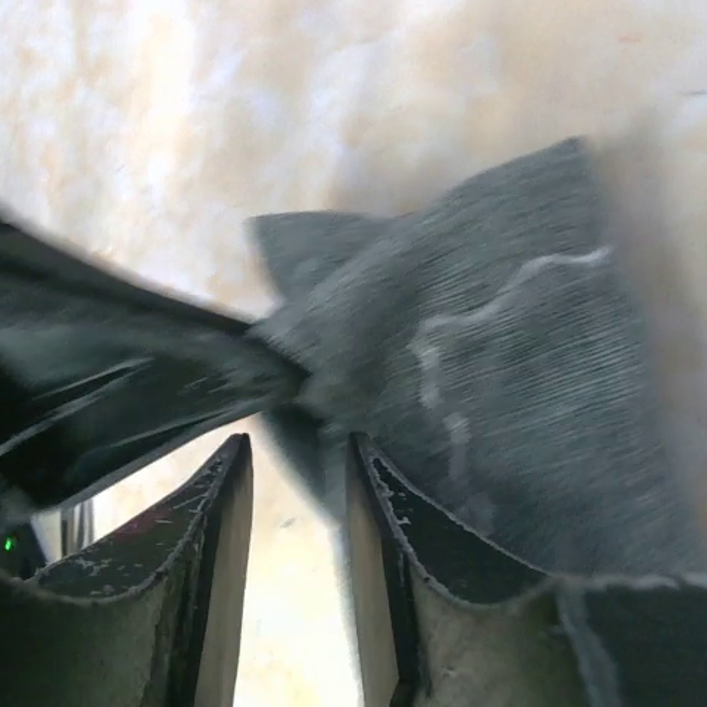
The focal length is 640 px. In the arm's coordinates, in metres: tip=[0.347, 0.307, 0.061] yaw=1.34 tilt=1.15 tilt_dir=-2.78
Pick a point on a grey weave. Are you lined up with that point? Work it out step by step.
Grey weave: pixel (455, 320)
Where the gripper would land, going straight down: (419, 431)
Gap right in the picture ≈ 0.035 m
Gap up in the picture ≈ 0.029 m
Picture right, in the arm's axes = (cos(yaw), sin(yaw)) = (cos(1.34), sin(1.34)) = (0.229, 0.973)
Picture up, in the arm's axes = (-sin(yaw), cos(yaw)) = (-0.973, 0.229)
Move = gap right × picture right + gap up × picture up = 0.035 × (0.229, 0.973) + 0.029 × (-0.973, 0.229) = (-0.020, 0.041) m
New position = tip + move = (0.347, 0.307) + (-0.020, 0.041) = (0.327, 0.348) m
Length of the move = √((-0.020)² + 0.041²) = 0.046 m
Lined up (within 0.02 m)? 0.046 ≥ 0.02, so no
